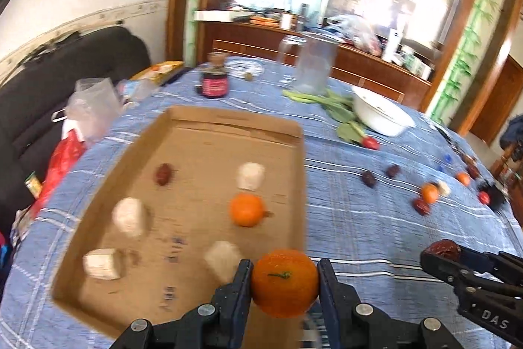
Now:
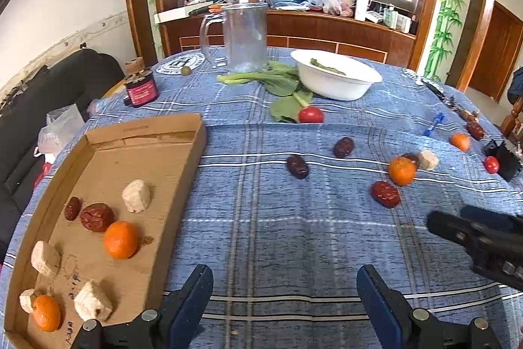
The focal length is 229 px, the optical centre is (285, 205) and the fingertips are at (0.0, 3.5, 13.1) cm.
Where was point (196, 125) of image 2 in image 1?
[295, 132]
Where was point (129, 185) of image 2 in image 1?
[247, 166]
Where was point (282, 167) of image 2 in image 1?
[357, 177]
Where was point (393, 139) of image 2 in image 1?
[420, 170]
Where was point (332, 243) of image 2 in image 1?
[395, 232]
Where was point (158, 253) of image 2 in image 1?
[293, 225]
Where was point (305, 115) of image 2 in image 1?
[367, 142]
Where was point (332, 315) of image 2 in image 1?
[403, 275]
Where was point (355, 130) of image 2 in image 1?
[397, 159]
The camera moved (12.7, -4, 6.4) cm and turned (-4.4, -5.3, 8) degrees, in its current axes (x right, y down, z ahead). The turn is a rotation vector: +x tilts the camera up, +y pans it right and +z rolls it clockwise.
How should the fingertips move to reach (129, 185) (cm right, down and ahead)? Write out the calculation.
Match in image 1: (247, 166)
Lens distortion: too large to triangulate
Estimated depth ≈ 18.8 cm
Right of the camera ≈ -15.3 cm
Down from the camera ≈ -1.9 cm
From the fingertips = (right, down, depth) − fingertips = (-15.3, -1.9, 18.8) − (0.0, 3.5, 13.1) = (-15.3, -5.4, 5.7) cm
Between the fingers? no
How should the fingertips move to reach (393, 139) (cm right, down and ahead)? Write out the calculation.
Match in image 1: (420, 170)
Lens distortion: too large to triangulate
Estimated depth ≈ 27.2 cm
Right of the camera ≈ 14.4 cm
Down from the camera ≈ -8.8 cm
From the fingertips = (right, down, depth) − fingertips = (14.4, -8.8, 27.2) − (0.0, 3.5, 13.1) = (14.4, -12.3, 14.1) cm
Between the fingers? no
